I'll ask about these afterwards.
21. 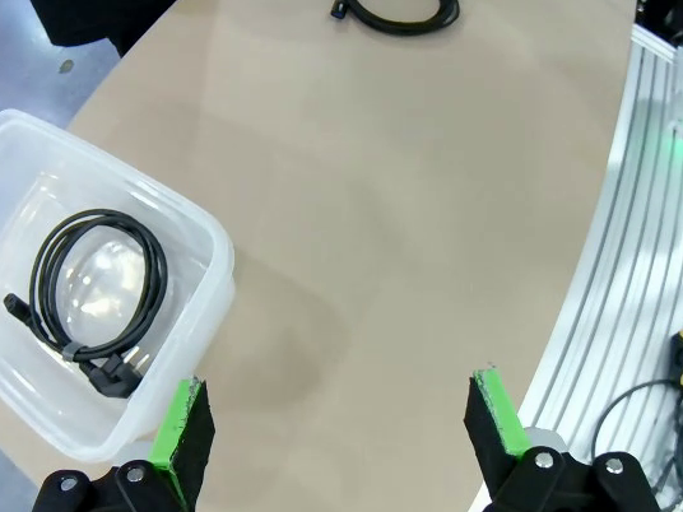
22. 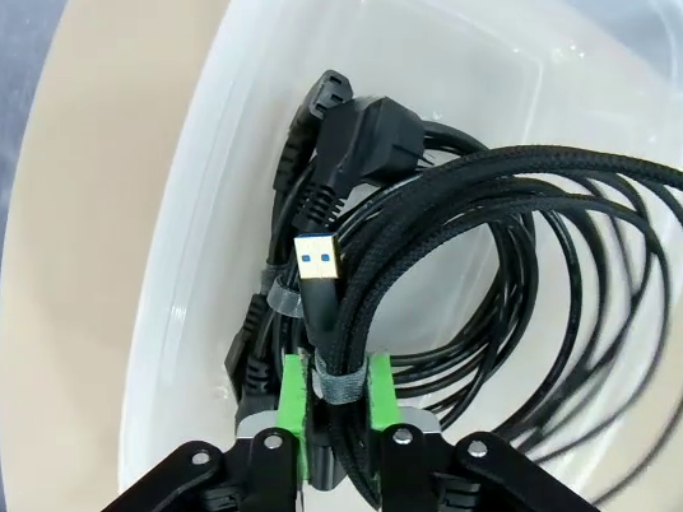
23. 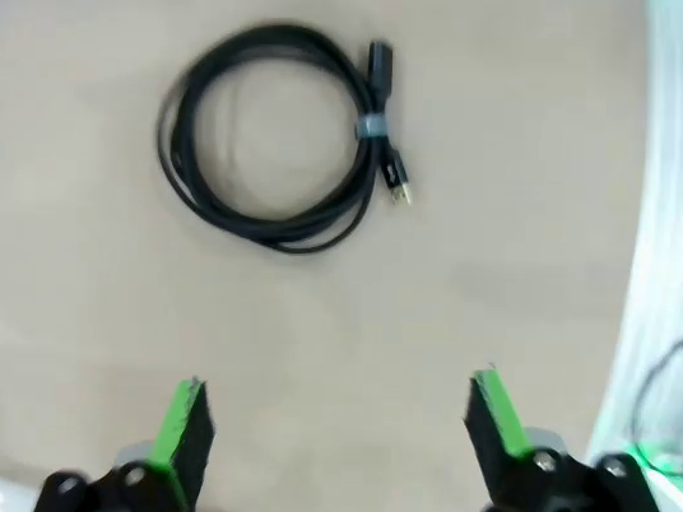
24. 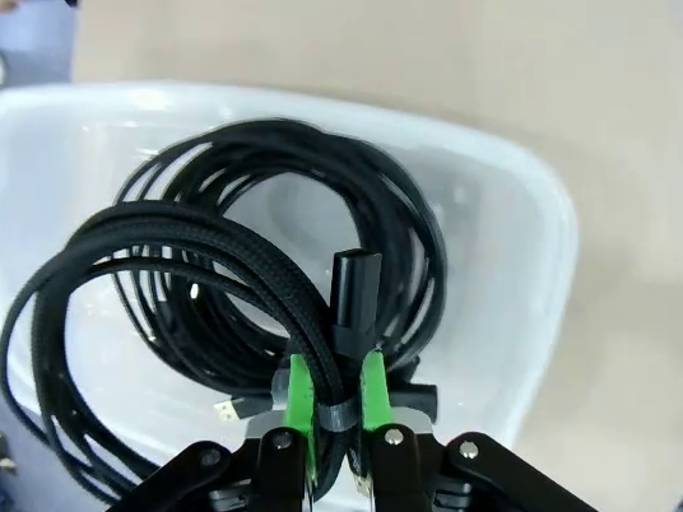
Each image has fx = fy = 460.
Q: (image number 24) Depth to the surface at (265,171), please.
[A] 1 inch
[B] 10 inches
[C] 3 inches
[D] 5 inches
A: [B] 10 inches
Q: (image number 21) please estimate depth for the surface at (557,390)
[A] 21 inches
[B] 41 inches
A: [A] 21 inches
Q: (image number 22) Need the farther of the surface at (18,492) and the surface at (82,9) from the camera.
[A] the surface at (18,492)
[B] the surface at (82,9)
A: [A] the surface at (18,492)
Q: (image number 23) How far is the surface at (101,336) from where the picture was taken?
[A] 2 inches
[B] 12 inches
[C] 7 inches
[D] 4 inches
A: [B] 12 inches
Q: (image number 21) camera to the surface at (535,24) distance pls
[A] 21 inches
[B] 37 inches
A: [A] 21 inches
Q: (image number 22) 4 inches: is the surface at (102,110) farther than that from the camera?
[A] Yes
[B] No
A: [A] Yes
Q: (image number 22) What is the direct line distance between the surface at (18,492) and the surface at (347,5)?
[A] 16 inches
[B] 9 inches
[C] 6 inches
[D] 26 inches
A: [A] 16 inches
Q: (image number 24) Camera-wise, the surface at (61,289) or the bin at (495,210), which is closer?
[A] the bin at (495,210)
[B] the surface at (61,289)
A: [B] the surface at (61,289)
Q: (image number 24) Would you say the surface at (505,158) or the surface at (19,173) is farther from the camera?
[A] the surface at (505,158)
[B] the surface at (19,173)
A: [B] the surface at (19,173)
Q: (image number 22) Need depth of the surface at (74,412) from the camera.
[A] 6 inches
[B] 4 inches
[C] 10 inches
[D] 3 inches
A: [C] 10 inches
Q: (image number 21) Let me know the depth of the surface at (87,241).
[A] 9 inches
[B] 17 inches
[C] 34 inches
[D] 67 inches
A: [B] 17 inches
